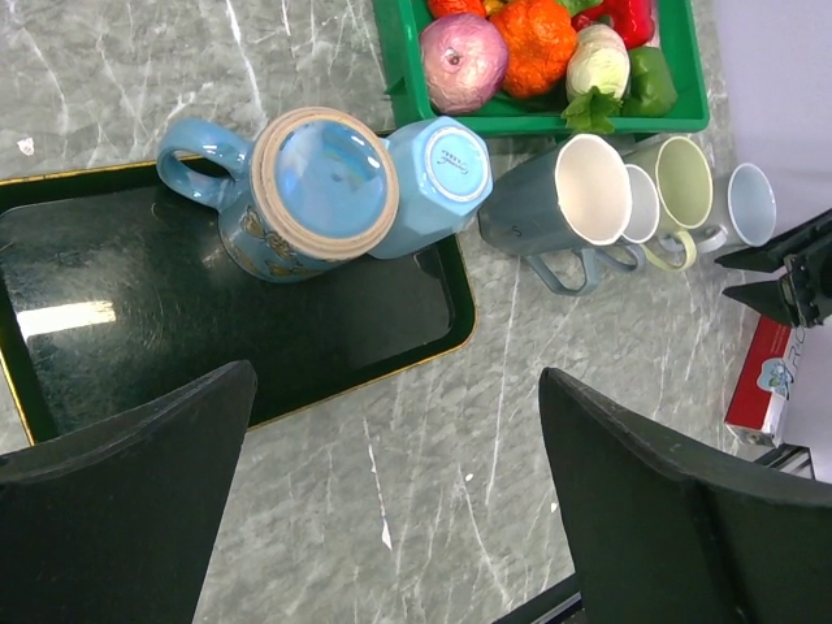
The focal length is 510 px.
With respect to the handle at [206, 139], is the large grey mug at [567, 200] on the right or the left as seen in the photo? Right.
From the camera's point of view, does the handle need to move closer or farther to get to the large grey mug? Farther.
